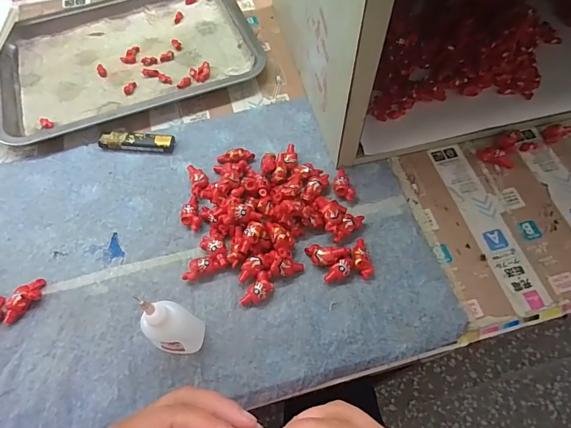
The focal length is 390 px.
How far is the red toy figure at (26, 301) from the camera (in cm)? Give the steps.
Opposite edges: (2, 321), (45, 280)
Actual span ≈ 5.3 cm
Span in the image = √((45 - 2)² + (321 - 280)²) = 59 px
Depth = focal length · actual span / span in the image = 390 · 5.3 / 59 = 35.0 cm
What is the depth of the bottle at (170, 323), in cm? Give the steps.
Opposite edges: (140, 326), (205, 326)
Actual span ≈ 4.9 cm
Span in the image = 205 - 140 = 65 px
Depth = focal length · actual span / span in the image = 390 · 4.9 / 65 = 29.4 cm
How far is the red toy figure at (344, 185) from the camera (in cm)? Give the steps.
Opposite edges: (337, 171), (352, 201)
Actual span ≈ 3.5 cm
Span in the image = √((352 - 337)² + (201 - 171)²) = 34 px
Depth = focal length · actual span / span in the image = 390 · 3.5 / 34 = 40.1 cm
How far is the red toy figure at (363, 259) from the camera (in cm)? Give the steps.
Opposite edges: (357, 239), (370, 278)
Actual span ≈ 3.8 cm
Span in the image = √((370 - 357)² + (278 - 239)²) = 41 px
Depth = focal length · actual span / span in the image = 390 · 3.8 / 41 = 36.1 cm
